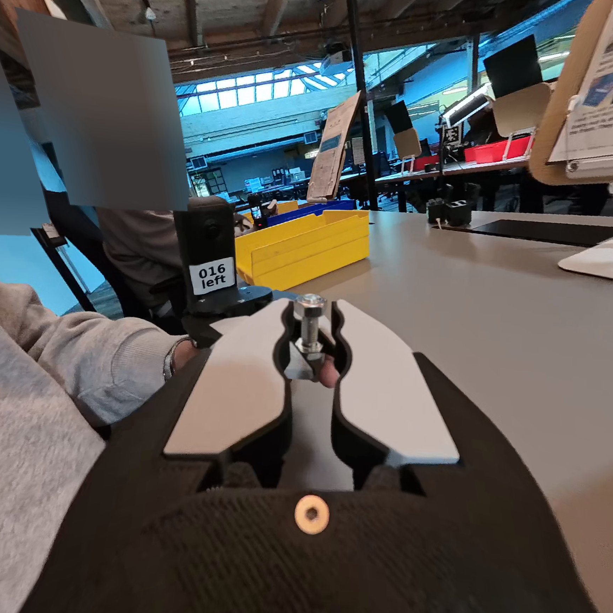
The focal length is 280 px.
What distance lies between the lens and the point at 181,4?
411.2 cm

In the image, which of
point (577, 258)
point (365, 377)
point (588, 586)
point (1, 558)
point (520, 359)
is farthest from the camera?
point (577, 258)

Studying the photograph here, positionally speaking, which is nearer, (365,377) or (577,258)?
(365,377)

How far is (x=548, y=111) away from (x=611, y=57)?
0.217 feet

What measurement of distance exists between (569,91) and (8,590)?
2.343 ft

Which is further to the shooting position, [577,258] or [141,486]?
[577,258]

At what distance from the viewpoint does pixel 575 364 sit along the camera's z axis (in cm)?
25.1

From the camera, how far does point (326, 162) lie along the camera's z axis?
1.399 metres

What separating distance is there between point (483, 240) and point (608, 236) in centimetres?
18.8

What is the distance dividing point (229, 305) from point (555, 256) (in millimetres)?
525

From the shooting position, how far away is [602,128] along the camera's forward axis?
33.1 centimetres

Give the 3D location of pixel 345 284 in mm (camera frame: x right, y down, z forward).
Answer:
(76, -41, 560)

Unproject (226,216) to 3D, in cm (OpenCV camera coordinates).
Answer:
(-6.7, -7.4, 24.2)

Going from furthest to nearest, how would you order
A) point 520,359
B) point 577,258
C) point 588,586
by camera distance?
point 577,258
point 520,359
point 588,586

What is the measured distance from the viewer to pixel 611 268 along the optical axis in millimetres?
371

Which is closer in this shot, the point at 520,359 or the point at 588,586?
the point at 588,586

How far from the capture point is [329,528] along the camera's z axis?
47mm

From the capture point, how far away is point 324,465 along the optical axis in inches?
8.61

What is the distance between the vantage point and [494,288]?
1.346 feet

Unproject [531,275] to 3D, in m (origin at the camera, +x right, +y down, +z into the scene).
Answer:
(0.335, -0.044, 0.417)

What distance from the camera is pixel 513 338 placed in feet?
0.991

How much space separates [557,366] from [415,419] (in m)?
0.273
